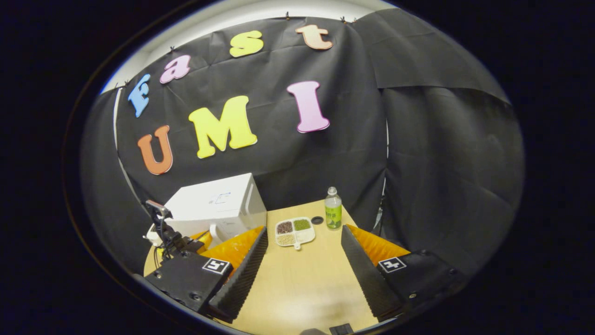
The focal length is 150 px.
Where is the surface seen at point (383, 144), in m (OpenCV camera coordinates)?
(0.504, -0.184, 0.772)

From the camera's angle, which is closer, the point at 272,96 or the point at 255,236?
the point at 255,236

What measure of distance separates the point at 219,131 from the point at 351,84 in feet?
2.433

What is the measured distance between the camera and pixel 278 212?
73.7 cm

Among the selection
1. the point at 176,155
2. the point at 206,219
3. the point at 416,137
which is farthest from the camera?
the point at 176,155

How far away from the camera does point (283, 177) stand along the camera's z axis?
2.596ft

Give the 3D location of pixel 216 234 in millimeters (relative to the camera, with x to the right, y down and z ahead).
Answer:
(-247, 215, 359)

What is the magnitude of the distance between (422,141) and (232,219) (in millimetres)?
829

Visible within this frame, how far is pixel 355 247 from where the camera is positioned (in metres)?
0.095

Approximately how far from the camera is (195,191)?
542 mm

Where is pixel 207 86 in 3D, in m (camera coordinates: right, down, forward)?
(-0.475, -0.497, 0.537)

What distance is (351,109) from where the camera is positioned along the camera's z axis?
680 millimetres

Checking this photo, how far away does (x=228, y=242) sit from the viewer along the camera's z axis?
0.328 ft

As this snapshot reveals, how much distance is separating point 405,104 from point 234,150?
90.1 cm

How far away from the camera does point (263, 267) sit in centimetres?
42.1

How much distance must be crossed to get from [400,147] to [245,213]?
812 mm

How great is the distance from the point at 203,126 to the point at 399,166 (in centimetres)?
109.6

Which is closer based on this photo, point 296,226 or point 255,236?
point 255,236

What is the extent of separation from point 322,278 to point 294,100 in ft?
2.756

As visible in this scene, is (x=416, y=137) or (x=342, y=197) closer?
(x=416, y=137)

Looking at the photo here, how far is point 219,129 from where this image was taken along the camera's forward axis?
652mm

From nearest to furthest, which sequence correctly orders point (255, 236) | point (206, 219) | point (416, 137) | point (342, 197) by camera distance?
point (255, 236) < point (206, 219) < point (416, 137) < point (342, 197)

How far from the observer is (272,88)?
0.613 metres
